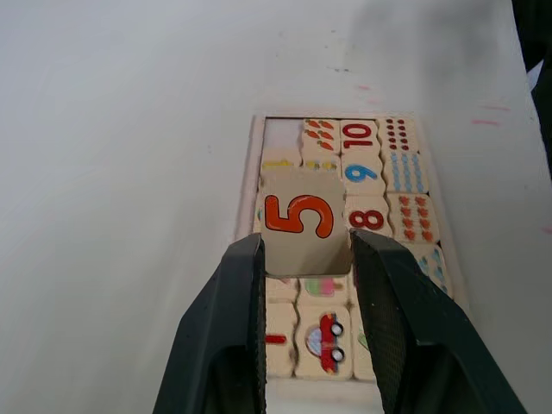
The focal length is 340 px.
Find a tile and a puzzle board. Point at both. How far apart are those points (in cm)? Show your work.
Tile: pixel (323, 334), depth ≈ 17.0 cm
Puzzle board: pixel (376, 153), depth ≈ 23.8 cm
Difference in the image plane ≈ 11.2 cm
Depth difference = 23.8 − 17.0 = 6.8 cm
Distance = √(difference in the image plane² + depth difference²) = √(11.2² + 6.8²) = 13.1 cm
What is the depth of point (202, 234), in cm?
21.0
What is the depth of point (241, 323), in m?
0.061
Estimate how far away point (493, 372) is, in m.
0.054
